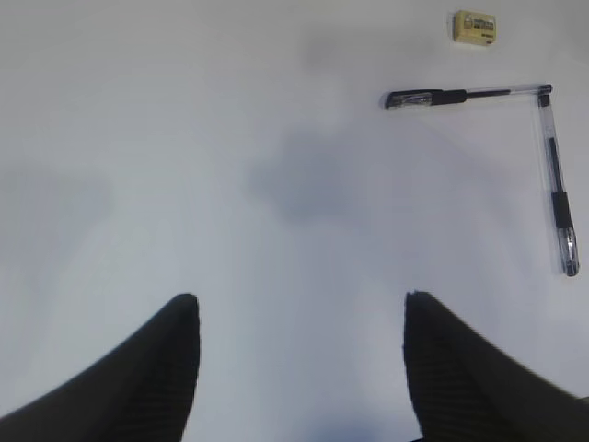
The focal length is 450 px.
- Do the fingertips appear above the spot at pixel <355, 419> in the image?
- Yes.
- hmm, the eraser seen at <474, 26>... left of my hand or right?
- The eraser seen at <474, 26>? right.
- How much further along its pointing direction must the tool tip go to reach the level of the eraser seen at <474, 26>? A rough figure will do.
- 0.30m from the fingertips.
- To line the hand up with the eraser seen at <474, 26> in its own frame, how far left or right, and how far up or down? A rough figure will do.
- Go 0.14m right and 0.08m up.
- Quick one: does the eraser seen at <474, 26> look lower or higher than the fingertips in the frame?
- The eraser seen at <474, 26> is higher in the frame.
